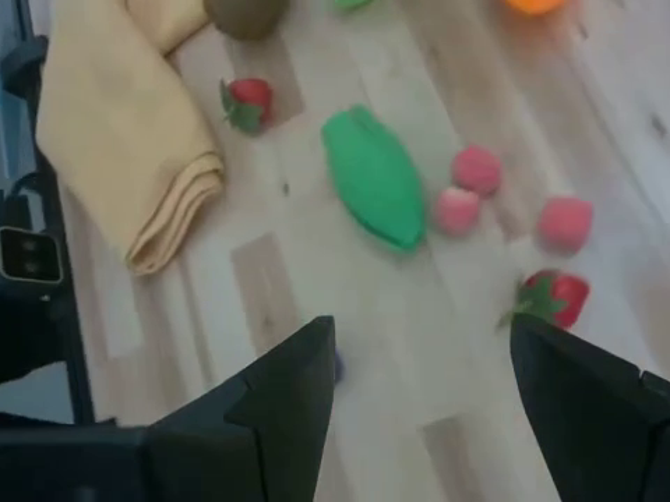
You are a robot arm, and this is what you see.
How wide is the red strawberry at column 247, row 95, so I know how far to open the claw, in centimetres?
3.2
Could you estimate how far the yellow cloth at column 126, row 144 is from the camera, in centimetres?
34.7
i need the depth for the red strawberry at column 247, row 95
(Unit: centimetres)
31.1
